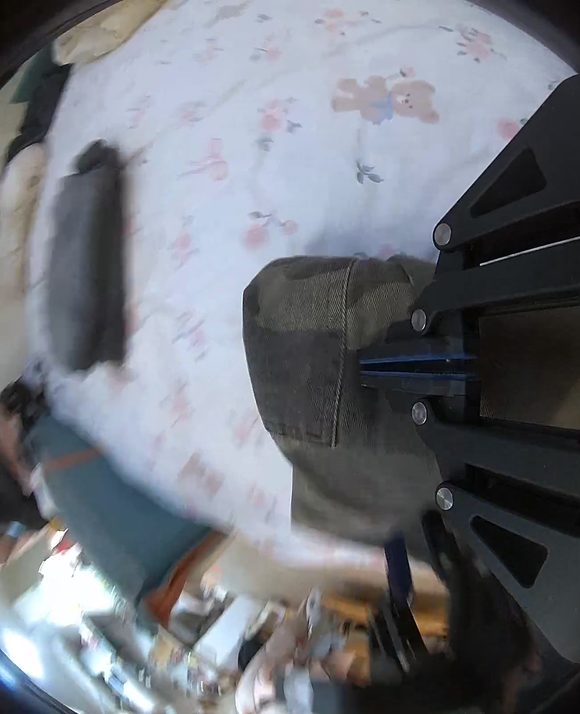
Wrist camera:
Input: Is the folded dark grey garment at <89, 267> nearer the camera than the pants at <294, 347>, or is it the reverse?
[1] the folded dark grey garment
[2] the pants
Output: 2
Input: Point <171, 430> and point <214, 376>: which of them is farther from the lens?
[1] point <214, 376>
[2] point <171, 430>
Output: 2
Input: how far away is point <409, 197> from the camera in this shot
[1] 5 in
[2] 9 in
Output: 1
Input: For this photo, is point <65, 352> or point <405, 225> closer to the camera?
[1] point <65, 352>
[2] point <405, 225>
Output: 2
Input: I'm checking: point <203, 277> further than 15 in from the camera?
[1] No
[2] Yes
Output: 1
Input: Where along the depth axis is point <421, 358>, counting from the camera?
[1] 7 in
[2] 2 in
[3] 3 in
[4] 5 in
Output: 3
